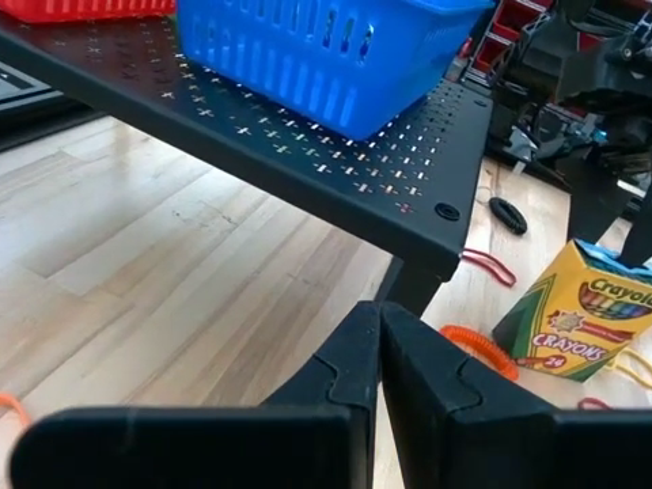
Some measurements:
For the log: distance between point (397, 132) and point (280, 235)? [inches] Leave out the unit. 6
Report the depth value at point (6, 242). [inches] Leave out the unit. 10
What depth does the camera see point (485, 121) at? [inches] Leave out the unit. 10
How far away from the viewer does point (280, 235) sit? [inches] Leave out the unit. 14
